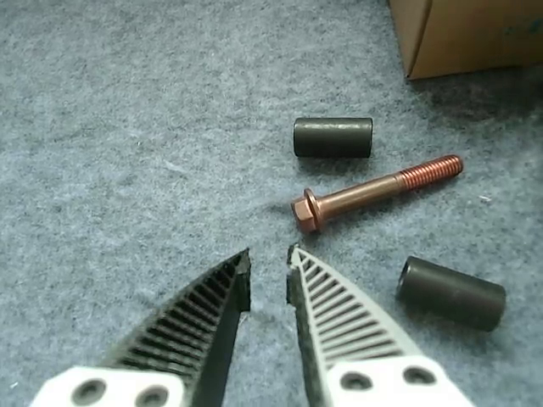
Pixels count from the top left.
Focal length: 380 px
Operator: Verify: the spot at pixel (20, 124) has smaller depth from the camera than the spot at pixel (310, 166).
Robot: nope
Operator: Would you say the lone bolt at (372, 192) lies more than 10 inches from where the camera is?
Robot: nope
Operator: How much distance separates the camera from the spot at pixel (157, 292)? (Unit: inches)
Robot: 6.8 inches
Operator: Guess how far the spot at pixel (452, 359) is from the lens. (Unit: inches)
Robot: 5.7 inches
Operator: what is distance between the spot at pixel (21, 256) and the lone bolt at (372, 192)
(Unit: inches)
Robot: 6.8 inches
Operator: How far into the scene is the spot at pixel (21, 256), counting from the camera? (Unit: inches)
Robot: 7.5 inches
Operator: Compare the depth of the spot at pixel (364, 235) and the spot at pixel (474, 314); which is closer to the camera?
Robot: the spot at pixel (474, 314)
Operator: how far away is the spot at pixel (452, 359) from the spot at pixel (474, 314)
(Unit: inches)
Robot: 0.8 inches
